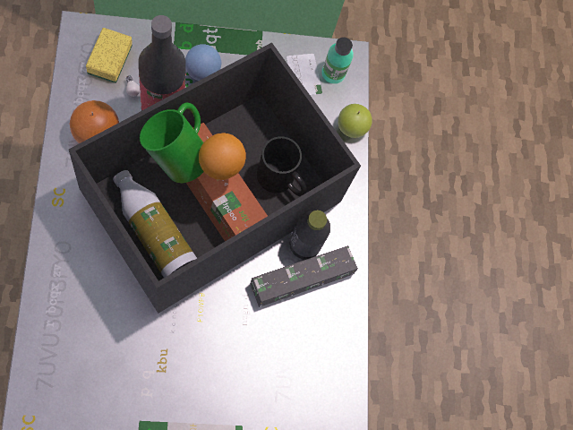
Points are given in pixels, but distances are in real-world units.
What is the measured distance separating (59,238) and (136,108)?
0.904 feet

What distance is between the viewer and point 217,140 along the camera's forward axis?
131.9 cm

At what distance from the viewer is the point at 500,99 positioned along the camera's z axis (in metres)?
2.46

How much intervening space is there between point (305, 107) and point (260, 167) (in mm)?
136

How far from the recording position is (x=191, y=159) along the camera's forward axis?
1345 millimetres

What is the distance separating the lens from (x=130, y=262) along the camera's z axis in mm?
1368

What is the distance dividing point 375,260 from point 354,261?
81.5 centimetres

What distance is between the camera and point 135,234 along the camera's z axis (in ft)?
4.74

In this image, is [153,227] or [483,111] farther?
[483,111]

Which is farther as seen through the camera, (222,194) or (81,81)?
(81,81)

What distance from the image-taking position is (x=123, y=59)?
152.7cm

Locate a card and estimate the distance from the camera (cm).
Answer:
(306, 72), 159.4 cm

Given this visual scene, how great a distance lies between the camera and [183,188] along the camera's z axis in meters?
1.48

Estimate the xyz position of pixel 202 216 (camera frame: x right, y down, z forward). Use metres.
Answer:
(-0.146, 0.002, 1.470)

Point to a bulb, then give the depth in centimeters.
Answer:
(132, 87), 151.0 centimeters

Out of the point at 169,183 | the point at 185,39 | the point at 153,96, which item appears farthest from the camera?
the point at 185,39

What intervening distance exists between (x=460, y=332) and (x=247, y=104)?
3.240 feet

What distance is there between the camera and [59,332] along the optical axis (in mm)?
1375

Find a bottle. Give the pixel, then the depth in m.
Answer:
[337,61], 1.523 m

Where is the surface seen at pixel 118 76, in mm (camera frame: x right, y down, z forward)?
(-305, -252, 1535)
